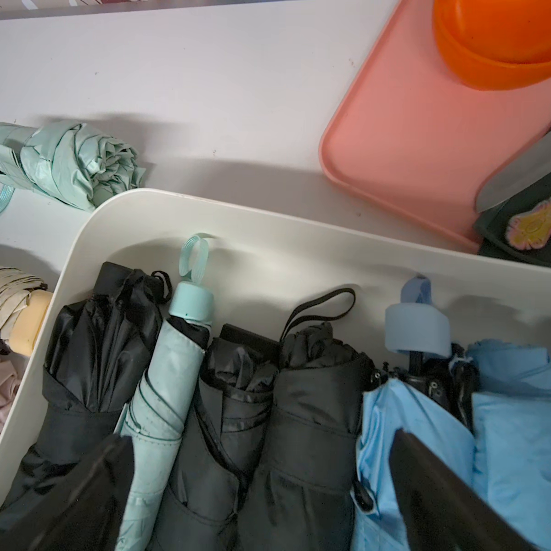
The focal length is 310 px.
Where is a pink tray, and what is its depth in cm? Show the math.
Pixel: (420, 136)
Edges: (368, 56), (526, 147)
Size in the image = √((526 - 368)² + (147 - 56)²) = 182 px
Physical size ≈ 14.9 cm
Depth = focal length · physical size / size in the image = 310 · 14.9 / 182 = 25.4 cm
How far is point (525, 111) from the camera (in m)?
0.246
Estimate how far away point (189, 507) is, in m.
0.182
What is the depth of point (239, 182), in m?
0.289
